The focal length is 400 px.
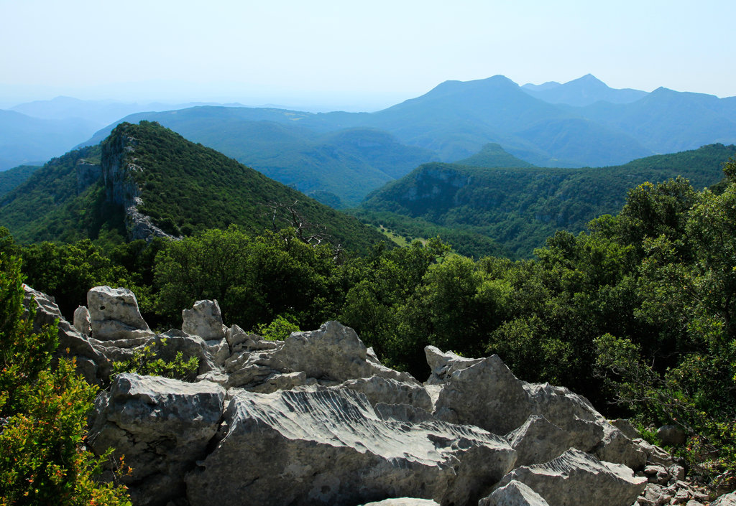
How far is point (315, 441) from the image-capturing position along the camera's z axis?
940 centimetres

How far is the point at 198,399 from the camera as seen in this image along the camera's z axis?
947cm

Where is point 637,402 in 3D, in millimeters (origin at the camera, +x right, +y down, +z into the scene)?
(12433, 6905, 18672)

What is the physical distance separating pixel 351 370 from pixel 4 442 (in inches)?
461

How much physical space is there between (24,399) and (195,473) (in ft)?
13.1

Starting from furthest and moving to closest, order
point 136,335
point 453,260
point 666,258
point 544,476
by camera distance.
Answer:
point 453,260, point 666,258, point 136,335, point 544,476

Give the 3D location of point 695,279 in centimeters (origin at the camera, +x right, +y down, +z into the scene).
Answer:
(1503, 122, 1856)

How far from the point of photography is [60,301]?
35.8 m

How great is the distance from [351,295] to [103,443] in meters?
27.6

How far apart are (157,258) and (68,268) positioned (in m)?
7.10

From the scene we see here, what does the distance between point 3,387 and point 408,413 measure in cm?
994

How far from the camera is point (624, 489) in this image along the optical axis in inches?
480

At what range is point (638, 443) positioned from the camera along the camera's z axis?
51.2ft

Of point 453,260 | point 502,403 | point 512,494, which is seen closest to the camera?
point 512,494

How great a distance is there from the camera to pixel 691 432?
1562 cm

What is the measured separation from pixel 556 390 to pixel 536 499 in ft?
23.2

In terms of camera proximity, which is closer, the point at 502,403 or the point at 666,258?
the point at 502,403

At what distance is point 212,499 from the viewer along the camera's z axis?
354 inches

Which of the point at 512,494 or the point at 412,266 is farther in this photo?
the point at 412,266

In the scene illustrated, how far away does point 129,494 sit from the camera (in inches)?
350

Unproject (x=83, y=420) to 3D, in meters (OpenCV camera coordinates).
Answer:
(-6.07, 3.59, 8.63)

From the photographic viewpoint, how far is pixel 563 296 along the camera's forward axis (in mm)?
28422

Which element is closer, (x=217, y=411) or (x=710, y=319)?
(x=217, y=411)
